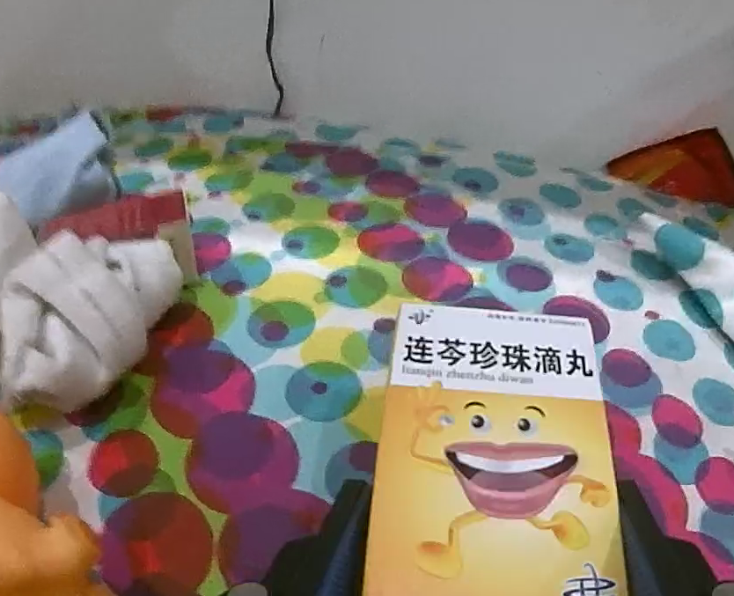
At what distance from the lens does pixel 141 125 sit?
313 millimetres

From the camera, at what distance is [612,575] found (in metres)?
0.09

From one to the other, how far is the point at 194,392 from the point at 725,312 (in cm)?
21.5

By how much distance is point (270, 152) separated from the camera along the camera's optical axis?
29.0cm

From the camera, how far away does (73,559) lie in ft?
0.30

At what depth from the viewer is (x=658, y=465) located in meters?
0.15

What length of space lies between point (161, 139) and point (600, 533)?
0.30 m

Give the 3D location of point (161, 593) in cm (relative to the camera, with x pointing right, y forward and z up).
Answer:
(-5.8, 12.0, -7.4)

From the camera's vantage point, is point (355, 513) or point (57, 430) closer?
point (355, 513)

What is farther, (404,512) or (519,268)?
(519,268)

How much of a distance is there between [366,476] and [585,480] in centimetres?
6.8

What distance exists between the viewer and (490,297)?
212 millimetres

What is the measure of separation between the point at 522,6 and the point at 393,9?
0.230ft

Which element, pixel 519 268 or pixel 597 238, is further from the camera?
pixel 597 238

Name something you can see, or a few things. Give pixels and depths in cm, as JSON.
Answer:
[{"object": "yellow medicine box", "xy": [493, 487], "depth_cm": 10.5}, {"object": "dotted cloth", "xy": [286, 372], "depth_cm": 17.9}]

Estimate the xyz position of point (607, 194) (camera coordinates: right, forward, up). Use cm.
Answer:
(13.5, 28.4, 6.2)

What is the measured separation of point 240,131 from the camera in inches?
12.08

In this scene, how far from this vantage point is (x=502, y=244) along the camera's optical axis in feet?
0.79
